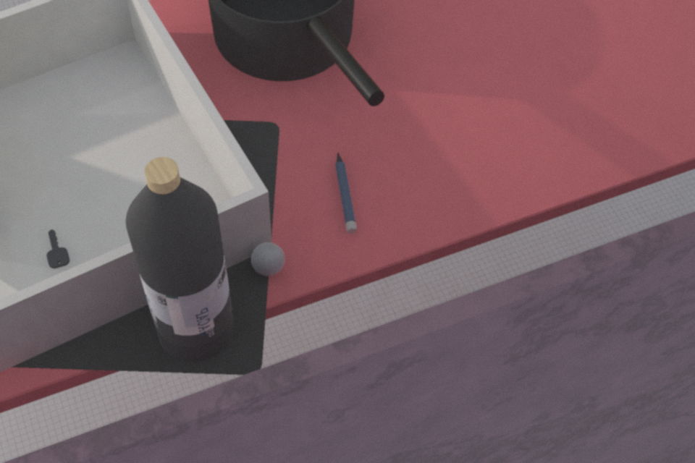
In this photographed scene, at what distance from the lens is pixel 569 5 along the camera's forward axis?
1.460 metres

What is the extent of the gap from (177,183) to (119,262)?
21.1cm

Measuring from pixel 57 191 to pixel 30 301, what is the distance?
240 mm

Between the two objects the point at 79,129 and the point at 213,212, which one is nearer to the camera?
the point at 213,212

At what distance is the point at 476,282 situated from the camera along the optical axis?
2227mm

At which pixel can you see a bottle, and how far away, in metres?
(181, 263), 0.962 metres

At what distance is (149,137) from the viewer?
1.309 meters

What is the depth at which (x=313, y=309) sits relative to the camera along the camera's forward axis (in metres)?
2.180

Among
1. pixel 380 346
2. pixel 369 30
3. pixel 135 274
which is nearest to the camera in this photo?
pixel 380 346

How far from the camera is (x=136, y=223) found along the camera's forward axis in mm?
947

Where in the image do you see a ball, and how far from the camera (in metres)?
[268, 259], 1.178 metres

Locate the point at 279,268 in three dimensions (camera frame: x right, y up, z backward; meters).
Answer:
(-0.079, -0.044, -1.190)

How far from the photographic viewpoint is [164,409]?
2.448 ft

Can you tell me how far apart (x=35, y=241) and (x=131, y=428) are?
0.547 meters

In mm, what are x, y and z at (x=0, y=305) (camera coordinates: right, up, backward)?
(-357, -76, -1044)

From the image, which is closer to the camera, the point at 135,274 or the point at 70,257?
the point at 135,274

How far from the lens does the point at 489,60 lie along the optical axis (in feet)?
4.593

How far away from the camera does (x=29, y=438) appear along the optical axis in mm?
2009

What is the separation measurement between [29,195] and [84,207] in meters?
0.072
